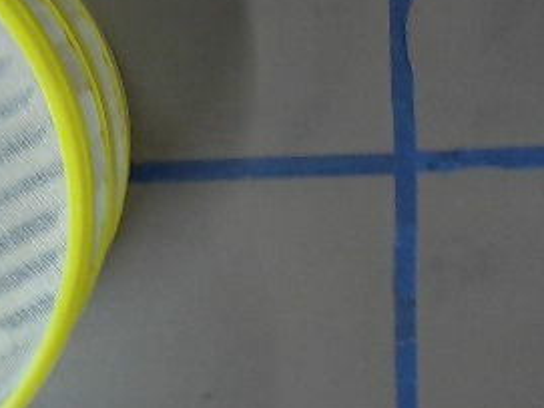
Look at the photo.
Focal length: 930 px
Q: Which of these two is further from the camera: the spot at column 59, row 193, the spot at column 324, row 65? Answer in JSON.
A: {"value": "spot at column 324, row 65"}
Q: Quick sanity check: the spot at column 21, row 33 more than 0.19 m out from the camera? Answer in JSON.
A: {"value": true}
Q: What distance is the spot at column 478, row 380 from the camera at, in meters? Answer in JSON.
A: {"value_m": 0.457}
